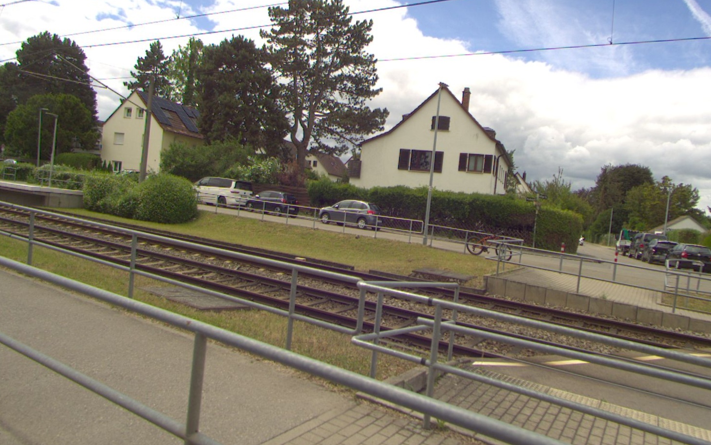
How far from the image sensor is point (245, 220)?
23.7 m

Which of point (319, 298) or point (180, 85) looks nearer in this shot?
point (319, 298)

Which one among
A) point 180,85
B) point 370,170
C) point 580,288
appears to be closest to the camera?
point 580,288

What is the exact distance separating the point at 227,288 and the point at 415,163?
30.7 meters

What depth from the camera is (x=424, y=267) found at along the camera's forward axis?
14.7m

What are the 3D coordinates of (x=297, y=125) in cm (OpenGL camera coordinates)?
(-638, 1044, -5368)

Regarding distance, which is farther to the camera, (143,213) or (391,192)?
(391,192)

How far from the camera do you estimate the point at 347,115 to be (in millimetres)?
46823

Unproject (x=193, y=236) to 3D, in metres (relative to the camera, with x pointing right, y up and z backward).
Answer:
(-6.25, -0.51, -18.90)

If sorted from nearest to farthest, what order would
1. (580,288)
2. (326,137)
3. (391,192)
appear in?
(580,288) → (391,192) → (326,137)

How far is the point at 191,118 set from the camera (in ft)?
187

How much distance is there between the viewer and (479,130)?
32799mm

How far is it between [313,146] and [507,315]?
50908 millimetres

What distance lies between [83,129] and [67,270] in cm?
5288

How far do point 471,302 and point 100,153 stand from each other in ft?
175

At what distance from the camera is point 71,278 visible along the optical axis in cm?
724

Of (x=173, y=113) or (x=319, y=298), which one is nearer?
(x=319, y=298)

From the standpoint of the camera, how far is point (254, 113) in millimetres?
46832

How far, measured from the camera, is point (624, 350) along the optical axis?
26.2ft

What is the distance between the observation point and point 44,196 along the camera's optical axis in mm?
25651

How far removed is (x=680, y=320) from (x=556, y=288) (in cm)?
274

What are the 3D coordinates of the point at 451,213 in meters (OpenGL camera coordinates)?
(5.35, 0.47, -26.42)

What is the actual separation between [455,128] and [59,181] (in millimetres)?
24281
